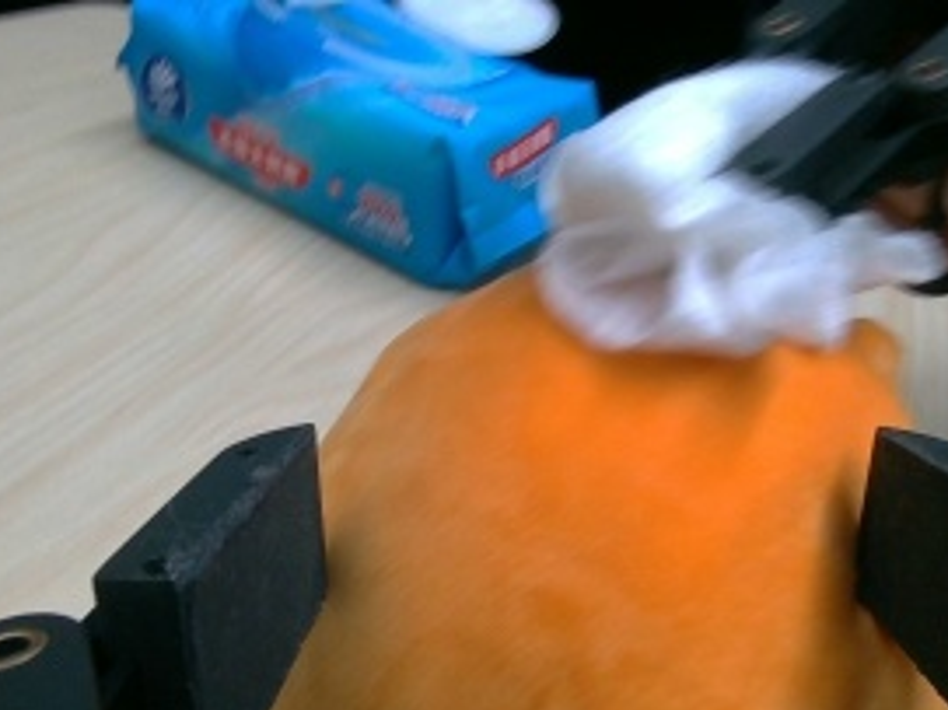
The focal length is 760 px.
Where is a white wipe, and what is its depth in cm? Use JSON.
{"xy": [708, 264], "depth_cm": 10.8}
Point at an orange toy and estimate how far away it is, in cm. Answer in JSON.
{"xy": [599, 662], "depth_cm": 9.0}
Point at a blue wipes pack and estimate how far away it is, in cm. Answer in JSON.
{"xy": [386, 131], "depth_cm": 28.3}
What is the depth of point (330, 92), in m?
0.294
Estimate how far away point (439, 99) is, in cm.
29.4
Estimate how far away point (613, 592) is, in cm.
9.3
